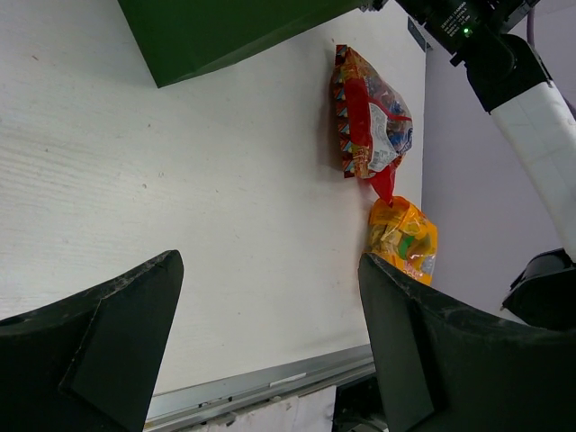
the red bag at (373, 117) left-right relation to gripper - Right
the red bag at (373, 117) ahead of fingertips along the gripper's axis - 34.8 centimeters
